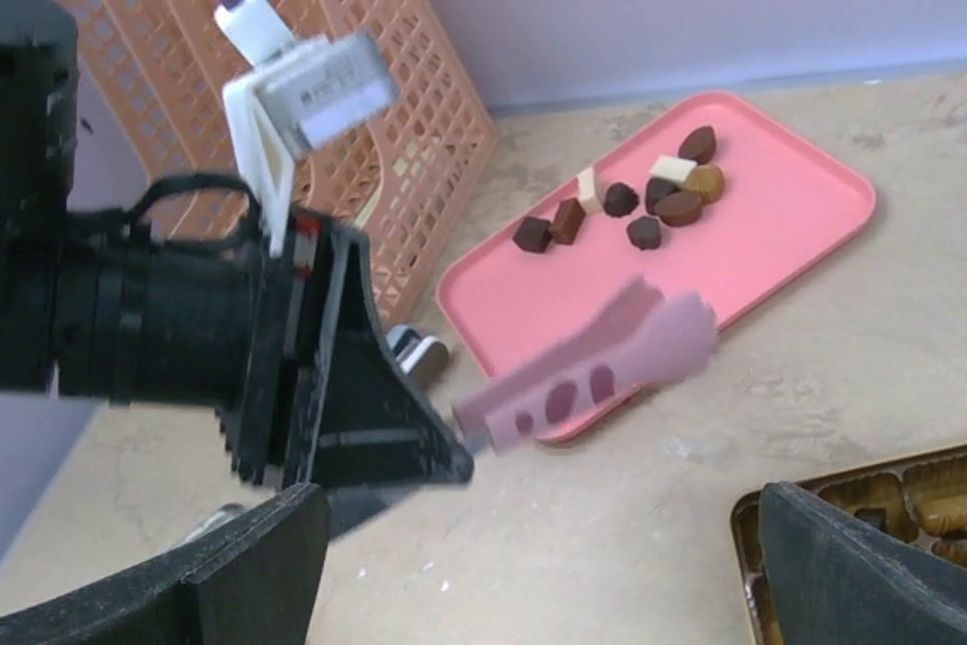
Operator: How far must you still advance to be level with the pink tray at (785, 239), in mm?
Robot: 356 mm.
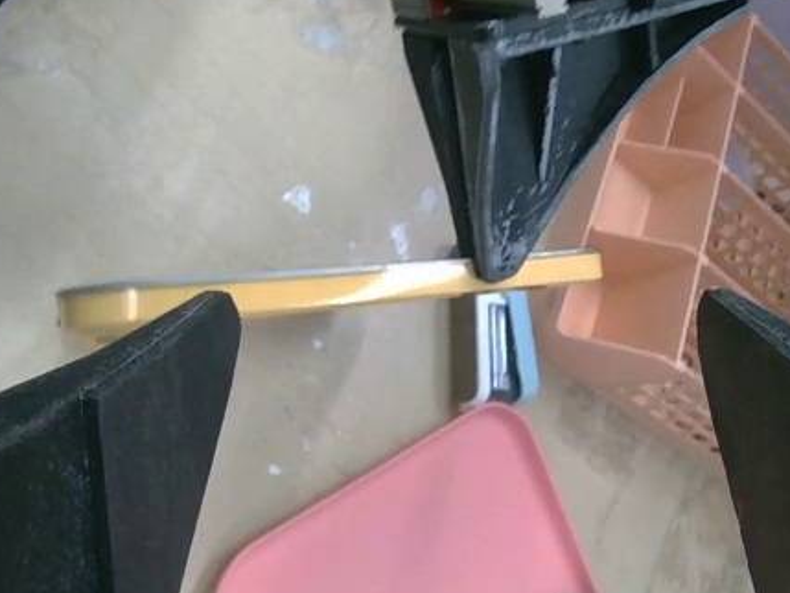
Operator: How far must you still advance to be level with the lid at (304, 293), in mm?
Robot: 50 mm.
